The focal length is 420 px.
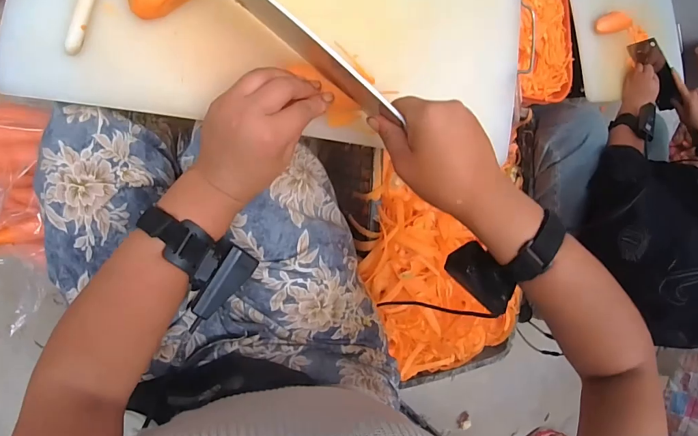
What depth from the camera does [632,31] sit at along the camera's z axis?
2.244ft

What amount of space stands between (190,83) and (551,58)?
559 millimetres

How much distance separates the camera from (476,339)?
2.376 ft

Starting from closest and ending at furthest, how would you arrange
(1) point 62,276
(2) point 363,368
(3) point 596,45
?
(1) point 62,276, (2) point 363,368, (3) point 596,45

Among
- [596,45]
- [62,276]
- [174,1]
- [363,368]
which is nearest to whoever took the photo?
[174,1]

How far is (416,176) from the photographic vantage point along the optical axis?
306mm

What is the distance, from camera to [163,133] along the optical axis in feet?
1.542

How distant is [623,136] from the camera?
0.616 metres

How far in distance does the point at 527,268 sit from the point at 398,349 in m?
0.421

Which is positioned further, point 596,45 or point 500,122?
point 596,45

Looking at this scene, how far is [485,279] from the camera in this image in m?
0.325

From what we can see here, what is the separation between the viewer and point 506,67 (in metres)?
0.447

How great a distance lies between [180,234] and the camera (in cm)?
29.5

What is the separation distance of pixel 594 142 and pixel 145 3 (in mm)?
679

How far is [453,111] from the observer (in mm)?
303

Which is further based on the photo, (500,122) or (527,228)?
(500,122)

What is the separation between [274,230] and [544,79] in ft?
1.705

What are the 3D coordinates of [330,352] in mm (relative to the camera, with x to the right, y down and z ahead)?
(-17, 146, 439)

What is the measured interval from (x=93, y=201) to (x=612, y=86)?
847mm

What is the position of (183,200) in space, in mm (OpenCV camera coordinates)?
(-127, -12, 306)

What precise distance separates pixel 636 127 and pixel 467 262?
0.541 meters

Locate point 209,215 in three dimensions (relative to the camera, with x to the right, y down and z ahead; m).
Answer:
(-0.107, -0.001, 0.311)
